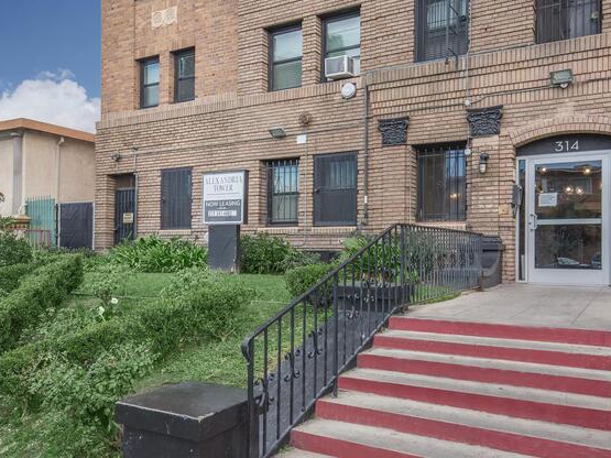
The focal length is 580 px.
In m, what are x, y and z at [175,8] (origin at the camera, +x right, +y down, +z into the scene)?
(-3.09, -5.25, 13.88)

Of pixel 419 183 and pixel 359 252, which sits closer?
pixel 359 252

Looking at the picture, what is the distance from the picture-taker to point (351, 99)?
36.5 feet

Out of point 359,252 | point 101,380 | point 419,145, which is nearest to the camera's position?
point 101,380

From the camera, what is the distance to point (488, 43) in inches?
384

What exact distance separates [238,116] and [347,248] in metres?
5.04

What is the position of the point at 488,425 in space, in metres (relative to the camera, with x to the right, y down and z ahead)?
(1.27, 1.37, 4.05)

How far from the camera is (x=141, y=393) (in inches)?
151

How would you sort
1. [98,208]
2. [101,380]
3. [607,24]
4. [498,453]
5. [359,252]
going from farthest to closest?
[98,208], [607,24], [359,252], [101,380], [498,453]

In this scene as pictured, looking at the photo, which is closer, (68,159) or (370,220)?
(370,220)

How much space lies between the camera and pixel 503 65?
374 inches

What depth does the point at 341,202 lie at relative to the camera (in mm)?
11354

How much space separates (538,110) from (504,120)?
0.54m

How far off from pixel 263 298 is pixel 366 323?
8.00 feet

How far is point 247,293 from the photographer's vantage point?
6.83m

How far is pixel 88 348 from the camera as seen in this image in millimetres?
5522

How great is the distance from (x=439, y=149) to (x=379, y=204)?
145 centimetres

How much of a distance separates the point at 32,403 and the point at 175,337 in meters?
1.48

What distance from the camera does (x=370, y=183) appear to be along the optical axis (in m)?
10.8

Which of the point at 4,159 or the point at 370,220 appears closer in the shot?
the point at 370,220

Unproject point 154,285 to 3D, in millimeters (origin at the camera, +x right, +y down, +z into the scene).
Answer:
(-2385, 897, 9240)

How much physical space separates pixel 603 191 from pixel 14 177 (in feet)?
57.3

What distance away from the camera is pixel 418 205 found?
1054 centimetres
